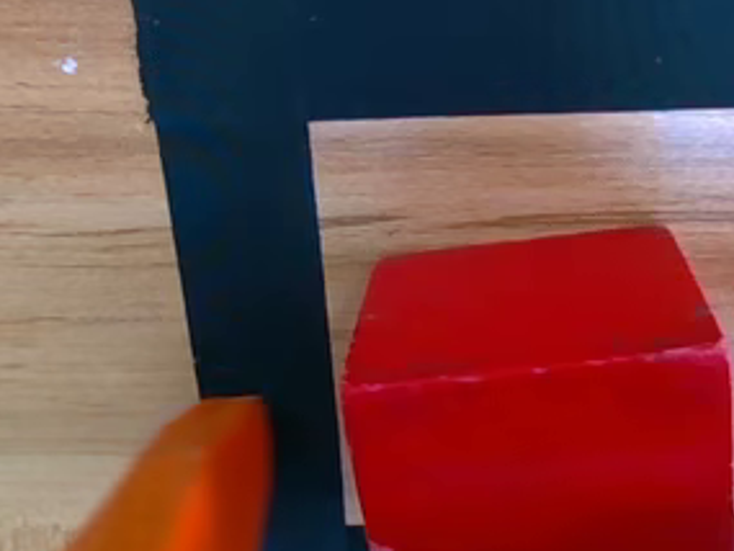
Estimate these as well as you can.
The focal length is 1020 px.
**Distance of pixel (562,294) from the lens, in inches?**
about 4.5 in

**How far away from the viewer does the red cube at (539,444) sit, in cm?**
about 10.1 cm

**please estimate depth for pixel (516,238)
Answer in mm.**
about 137 mm

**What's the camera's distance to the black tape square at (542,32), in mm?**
about 128 mm

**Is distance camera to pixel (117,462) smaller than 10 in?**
yes

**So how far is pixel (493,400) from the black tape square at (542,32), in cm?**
about 5.2 cm

